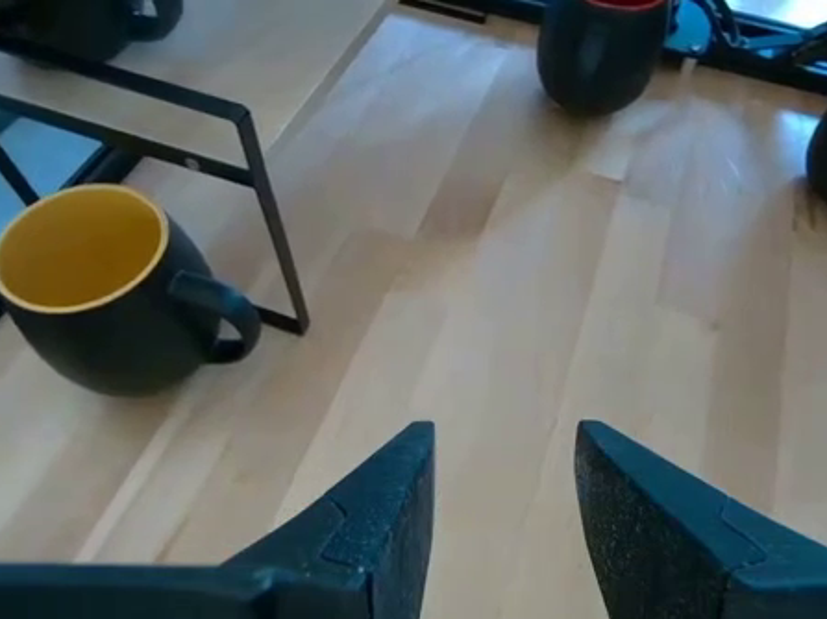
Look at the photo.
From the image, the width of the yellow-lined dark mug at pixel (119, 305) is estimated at 12.3 centimeters.
